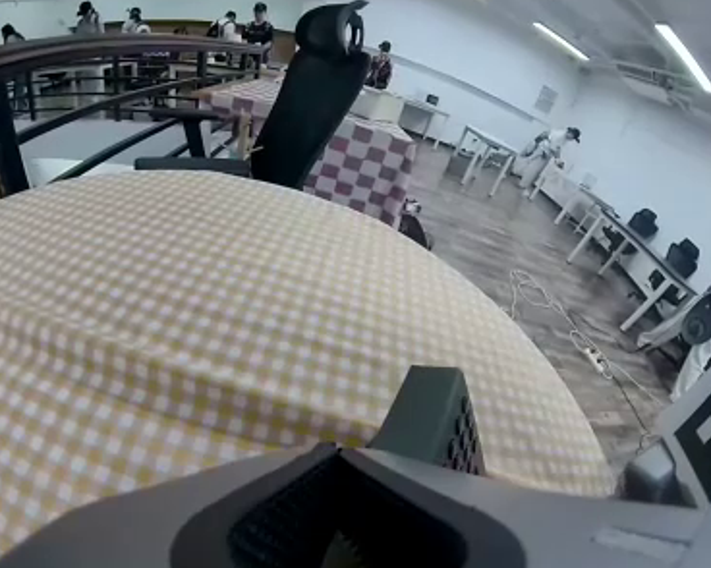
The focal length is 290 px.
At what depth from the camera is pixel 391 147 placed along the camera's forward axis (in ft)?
3.751

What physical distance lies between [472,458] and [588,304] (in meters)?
3.050

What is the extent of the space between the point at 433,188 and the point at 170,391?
334.8cm

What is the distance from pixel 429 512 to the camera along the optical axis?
0.199 ft

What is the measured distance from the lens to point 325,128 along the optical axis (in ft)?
2.249

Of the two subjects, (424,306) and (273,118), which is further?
(273,118)

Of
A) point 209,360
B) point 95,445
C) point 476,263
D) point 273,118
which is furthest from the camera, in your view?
point 476,263

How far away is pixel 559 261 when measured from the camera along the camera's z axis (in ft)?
9.302

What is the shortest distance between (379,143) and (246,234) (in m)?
0.974

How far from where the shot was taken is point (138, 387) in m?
0.171

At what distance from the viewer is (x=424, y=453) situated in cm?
11.5

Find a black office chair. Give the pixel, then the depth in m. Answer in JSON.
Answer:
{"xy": [312, 85], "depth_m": 0.715}

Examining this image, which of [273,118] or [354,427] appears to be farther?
[273,118]

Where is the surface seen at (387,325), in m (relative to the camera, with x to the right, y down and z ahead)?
(0.033, 0.043, 0.300)

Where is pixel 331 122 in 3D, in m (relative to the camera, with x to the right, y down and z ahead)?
(-0.055, -0.397, 0.672)

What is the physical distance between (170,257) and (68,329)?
12.5cm

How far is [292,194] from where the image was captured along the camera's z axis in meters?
0.456

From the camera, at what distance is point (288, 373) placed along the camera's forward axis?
0.224m
